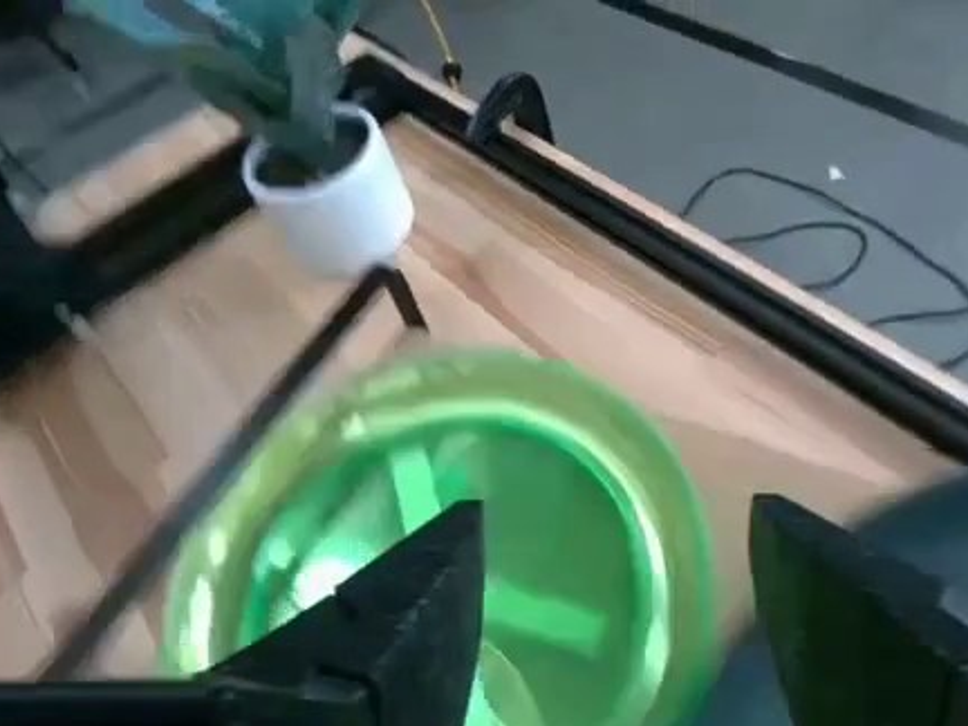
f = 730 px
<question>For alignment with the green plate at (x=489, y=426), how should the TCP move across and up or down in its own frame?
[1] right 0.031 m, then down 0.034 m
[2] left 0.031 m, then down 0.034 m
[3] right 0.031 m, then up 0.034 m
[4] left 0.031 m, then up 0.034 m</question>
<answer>2</answer>
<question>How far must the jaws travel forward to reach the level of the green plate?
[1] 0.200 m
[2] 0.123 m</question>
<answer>2</answer>
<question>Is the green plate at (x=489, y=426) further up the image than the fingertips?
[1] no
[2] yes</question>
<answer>2</answer>
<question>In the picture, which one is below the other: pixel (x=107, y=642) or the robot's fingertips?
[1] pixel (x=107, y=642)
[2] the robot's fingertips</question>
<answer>1</answer>
